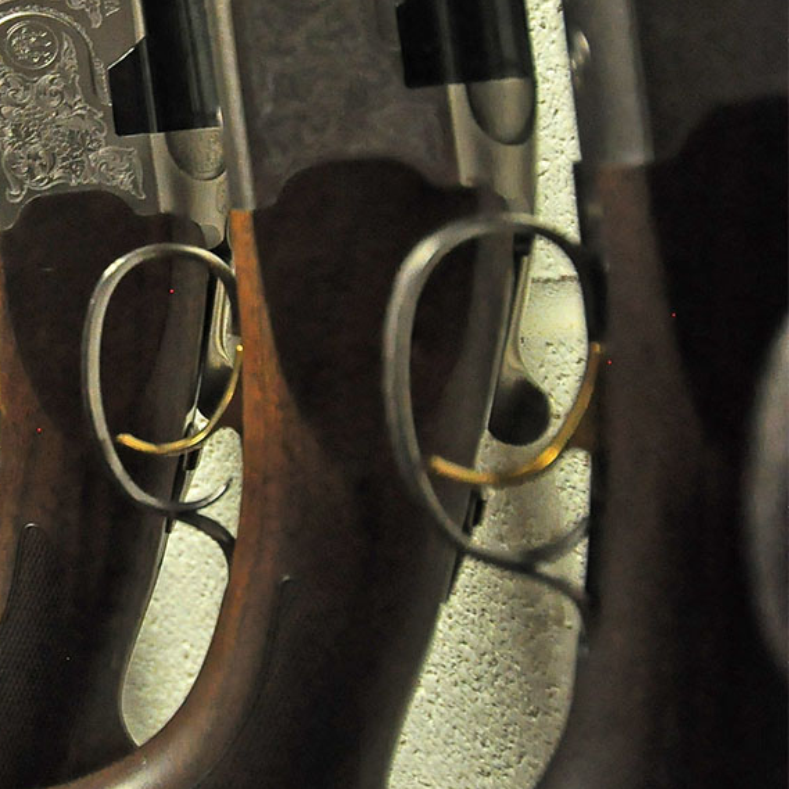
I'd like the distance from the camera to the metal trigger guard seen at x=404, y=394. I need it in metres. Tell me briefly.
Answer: I'd say 0.531 m.
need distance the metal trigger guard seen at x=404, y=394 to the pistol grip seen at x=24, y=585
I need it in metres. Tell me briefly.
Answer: That's roughly 0.179 m.
